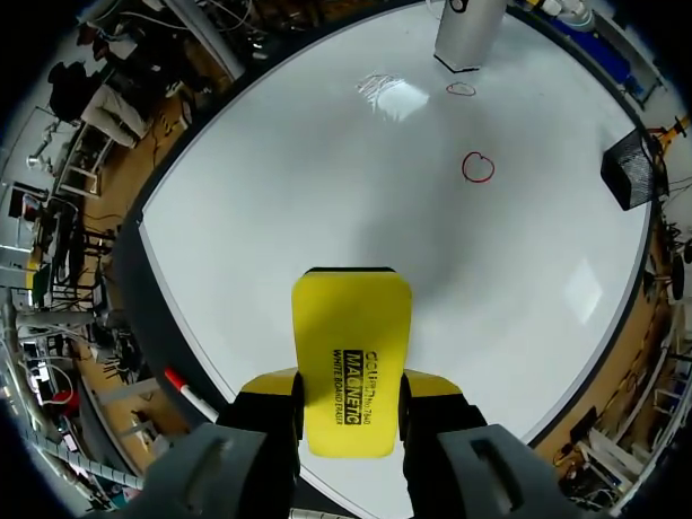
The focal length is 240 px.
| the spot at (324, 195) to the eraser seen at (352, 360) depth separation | 5.1 inches |
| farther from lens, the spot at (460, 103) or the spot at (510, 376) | the spot at (460, 103) |
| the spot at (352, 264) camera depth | 8.1 inches |
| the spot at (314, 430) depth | 3.6 inches |
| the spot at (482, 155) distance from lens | 7.7 inches |
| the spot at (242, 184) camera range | 9.4 inches |
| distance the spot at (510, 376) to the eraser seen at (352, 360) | 7.2 inches |
